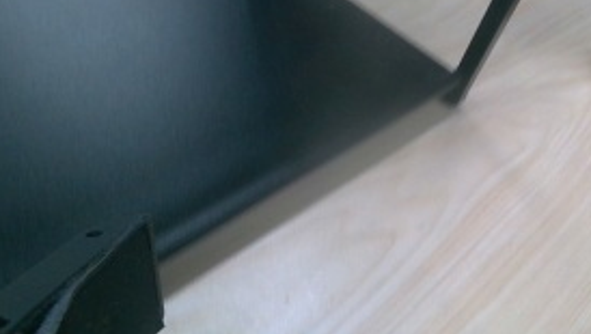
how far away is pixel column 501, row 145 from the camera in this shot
Approx. 23.7 centimetres
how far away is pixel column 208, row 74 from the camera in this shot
Approx. 22.7 centimetres
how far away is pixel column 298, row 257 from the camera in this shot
Approx. 17.9 centimetres
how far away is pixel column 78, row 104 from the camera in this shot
Approx. 20.2 centimetres
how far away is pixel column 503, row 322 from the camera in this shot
Approx. 17.0 centimetres
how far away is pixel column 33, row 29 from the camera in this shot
Approx. 22.9 centimetres
